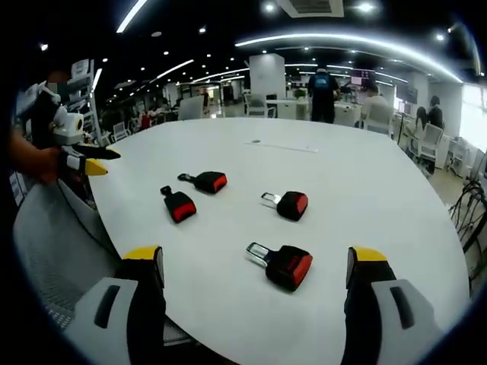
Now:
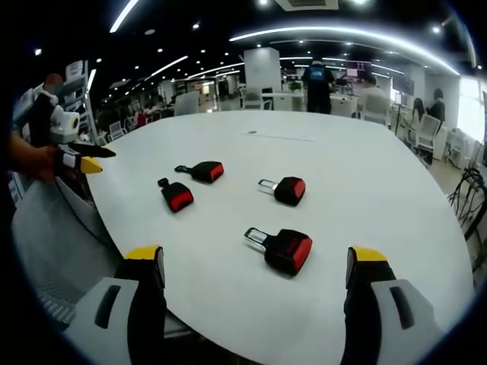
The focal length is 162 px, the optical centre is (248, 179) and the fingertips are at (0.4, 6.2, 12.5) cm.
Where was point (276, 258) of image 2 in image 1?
[277, 274]
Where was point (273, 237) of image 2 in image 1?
[274, 252]
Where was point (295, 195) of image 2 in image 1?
[297, 210]
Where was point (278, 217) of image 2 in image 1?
[280, 232]
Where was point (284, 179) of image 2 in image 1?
[287, 194]
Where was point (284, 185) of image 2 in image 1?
[286, 200]
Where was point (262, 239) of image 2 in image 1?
[263, 254]
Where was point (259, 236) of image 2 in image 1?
[260, 251]
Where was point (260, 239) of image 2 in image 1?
[262, 254]
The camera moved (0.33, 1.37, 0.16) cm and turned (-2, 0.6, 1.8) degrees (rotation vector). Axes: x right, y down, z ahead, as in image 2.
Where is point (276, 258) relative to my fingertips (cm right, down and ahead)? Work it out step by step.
Same point in image 1: (277, 274)
Lens distortion: too large to triangulate
Estimated depth ≈ 17.0 cm
Right of the camera ≈ 3.3 cm
Down from the camera ≈ 9.2 cm
Offset = (right, down, depth) − fingertips = (3.3, 9.2, 17.0) − (0.4, 6.2, 12.5) = (2.9, 3.0, 4.5) cm
Between the fingers? no
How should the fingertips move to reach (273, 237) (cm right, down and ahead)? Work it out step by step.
Same point in image 1: (274, 252)
Lens distortion: small
Corrected for the turn = (274, 252) rotated by (2, -0.6, -1.8) degrees = (274, 244)
Parallax in y = 244 − 237 = 7 px, too small to triangulate
Estimated depth ≈ 19.8 cm
Right of the camera ≈ 3.2 cm
Down from the camera ≈ 7.6 cm
Offset = (right, down, depth) − fingertips = (3.2, 7.6, 19.8) − (0.4, 6.2, 12.5) = (2.8, 1.4, 7.3) cm
Between the fingers? no
